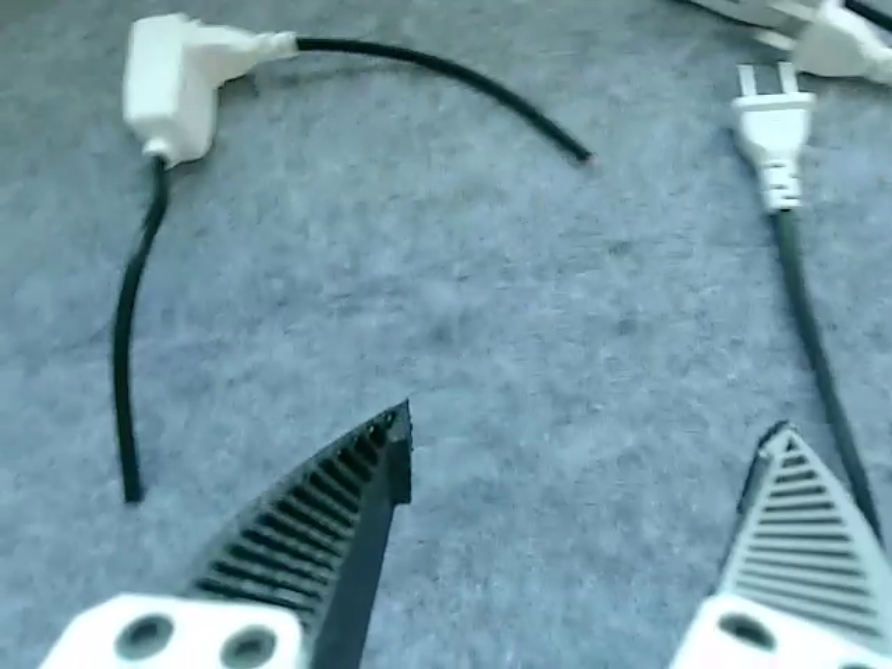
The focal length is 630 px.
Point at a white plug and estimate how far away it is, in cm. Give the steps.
Location: (181, 59)
Endpoints: (193, 159), (216, 27)
Size in the image = √((216 - 193)² + (159 - 27)²) = 134 px
Physical size ≈ 5.0 cm
Depth = focal length × physical size / size in the image = 630 × 5.0 / 134 = 23.5 cm
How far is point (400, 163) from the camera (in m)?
0.230
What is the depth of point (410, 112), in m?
0.238
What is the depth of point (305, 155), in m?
0.239
